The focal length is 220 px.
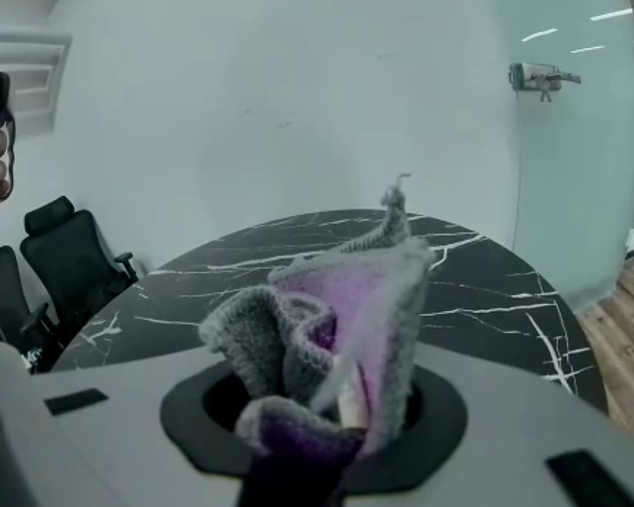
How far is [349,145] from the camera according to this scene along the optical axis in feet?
2.208

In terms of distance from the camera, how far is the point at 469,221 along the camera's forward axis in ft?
2.368

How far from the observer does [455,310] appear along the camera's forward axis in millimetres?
230

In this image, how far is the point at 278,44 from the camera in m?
0.542

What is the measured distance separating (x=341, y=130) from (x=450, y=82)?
398mm

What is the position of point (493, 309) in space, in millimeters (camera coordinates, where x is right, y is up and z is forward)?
(198, -69, 213)

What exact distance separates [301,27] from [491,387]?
0.943m

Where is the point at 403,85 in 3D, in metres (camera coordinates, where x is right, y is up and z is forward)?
(0.279, 0.520, 0.548)

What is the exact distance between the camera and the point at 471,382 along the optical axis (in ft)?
0.519

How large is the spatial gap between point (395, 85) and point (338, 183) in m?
0.378

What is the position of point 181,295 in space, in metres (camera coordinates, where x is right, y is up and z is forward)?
(-0.259, -0.087, 0.389)

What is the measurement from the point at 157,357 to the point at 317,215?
50.0 centimetres

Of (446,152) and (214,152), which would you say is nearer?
(446,152)

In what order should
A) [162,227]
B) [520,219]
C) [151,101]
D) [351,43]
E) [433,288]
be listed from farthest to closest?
1. [162,227]
2. [151,101]
3. [520,219]
4. [351,43]
5. [433,288]

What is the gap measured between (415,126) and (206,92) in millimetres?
781

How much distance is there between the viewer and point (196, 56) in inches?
23.04

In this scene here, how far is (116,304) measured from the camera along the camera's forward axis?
398 mm

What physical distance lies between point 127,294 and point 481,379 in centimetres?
64.5

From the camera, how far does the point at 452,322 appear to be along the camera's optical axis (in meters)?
0.219

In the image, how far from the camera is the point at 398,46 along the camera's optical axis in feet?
1.593

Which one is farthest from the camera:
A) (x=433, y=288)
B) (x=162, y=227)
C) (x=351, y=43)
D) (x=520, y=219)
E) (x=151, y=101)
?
(x=162, y=227)

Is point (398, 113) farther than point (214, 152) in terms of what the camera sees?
No

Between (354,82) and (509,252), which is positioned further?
(354,82)
